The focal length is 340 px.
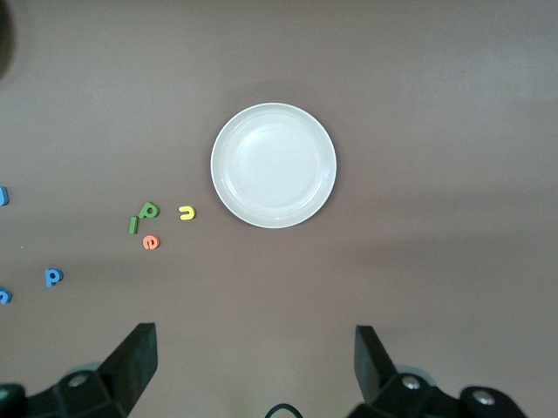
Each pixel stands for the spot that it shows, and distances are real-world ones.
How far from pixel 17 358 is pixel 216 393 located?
39.4 cm

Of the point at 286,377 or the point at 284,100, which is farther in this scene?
the point at 286,377

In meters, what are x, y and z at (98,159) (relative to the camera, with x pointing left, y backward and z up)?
(0.306, -0.563, 0.085)

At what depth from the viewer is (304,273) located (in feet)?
1.952

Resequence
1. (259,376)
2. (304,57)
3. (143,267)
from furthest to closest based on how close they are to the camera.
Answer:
1. (259,376)
2. (143,267)
3. (304,57)

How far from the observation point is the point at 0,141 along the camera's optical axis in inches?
22.14

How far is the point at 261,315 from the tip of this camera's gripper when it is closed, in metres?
0.471

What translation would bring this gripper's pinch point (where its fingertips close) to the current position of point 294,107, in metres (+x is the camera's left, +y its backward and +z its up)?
(-0.031, -0.348, 0.216)

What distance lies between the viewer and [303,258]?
1.934 feet

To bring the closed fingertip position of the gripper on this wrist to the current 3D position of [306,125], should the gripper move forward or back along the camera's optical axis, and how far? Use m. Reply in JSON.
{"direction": "forward", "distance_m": 0.365}

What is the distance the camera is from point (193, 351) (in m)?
0.636

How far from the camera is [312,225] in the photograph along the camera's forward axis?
576mm

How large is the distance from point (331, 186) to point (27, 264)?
564 mm

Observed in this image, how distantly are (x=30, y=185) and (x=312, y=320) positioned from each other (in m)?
0.548

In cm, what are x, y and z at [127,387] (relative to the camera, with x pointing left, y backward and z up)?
(5.5, -12.1, -6.4)

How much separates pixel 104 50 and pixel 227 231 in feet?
1.140

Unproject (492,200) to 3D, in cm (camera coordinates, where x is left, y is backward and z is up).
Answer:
(-35.2, -55.8, 1.6)

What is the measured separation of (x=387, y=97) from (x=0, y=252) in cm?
72.6

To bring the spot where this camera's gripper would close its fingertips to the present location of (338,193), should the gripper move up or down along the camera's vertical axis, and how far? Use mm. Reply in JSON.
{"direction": "up", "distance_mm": 87}

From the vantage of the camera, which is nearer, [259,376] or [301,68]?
[301,68]

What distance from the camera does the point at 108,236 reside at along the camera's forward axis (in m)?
0.592

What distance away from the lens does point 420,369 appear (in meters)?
0.628

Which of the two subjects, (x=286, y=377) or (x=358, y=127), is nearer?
(x=358, y=127)

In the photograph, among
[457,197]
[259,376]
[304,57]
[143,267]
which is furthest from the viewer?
[259,376]

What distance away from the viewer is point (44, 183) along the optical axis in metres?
0.575

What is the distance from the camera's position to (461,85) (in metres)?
0.522

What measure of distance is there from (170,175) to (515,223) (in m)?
0.587
